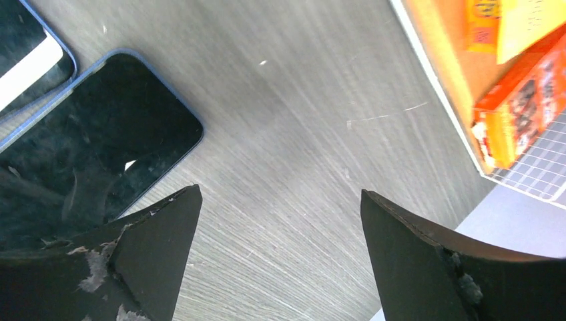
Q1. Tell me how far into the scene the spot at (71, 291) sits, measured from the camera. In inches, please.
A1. approx. 2.4 inches

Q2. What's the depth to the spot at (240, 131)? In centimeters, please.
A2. approx. 20.7 centimeters

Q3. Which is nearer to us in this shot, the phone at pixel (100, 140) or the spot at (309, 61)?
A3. the phone at pixel (100, 140)

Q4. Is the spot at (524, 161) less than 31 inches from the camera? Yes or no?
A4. yes

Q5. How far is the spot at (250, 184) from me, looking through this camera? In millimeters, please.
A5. approx. 228 millimeters

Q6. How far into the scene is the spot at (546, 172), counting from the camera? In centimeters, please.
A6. approx. 33.0 centimeters

